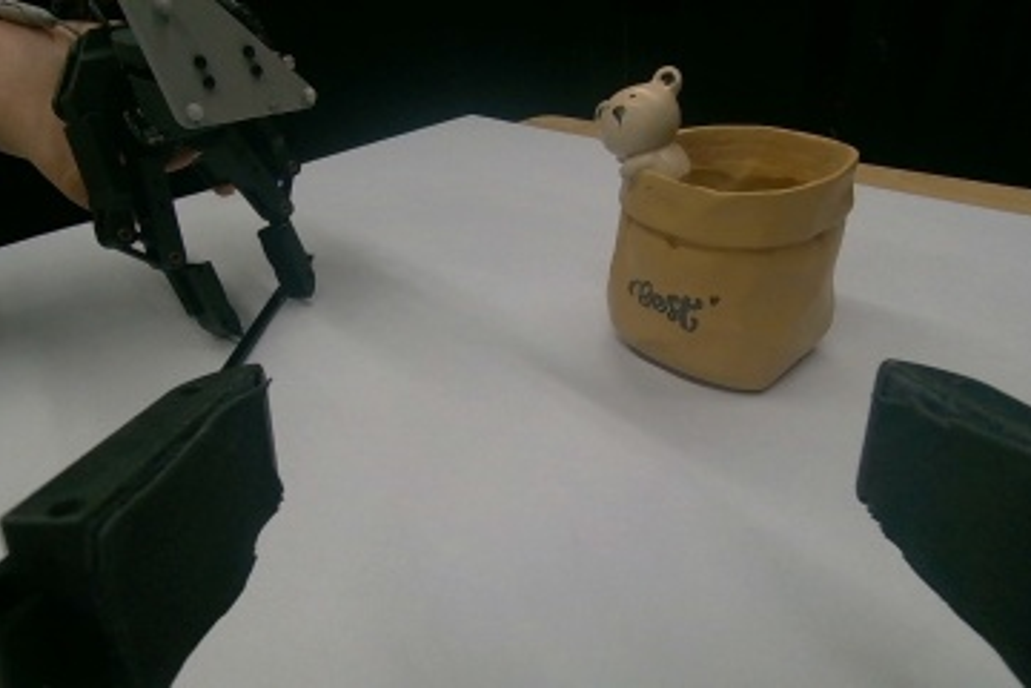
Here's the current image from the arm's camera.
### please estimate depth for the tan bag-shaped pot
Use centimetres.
20.2 cm

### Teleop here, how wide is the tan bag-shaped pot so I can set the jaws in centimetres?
7.5 cm

